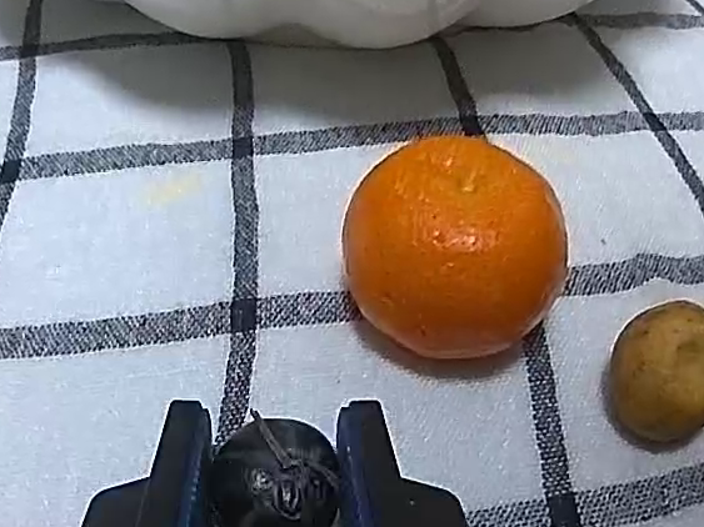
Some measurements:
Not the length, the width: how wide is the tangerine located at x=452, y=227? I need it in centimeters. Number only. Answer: 4.3
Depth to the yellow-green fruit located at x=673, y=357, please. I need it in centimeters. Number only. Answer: 12.7
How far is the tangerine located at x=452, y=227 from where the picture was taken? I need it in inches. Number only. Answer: 5.3
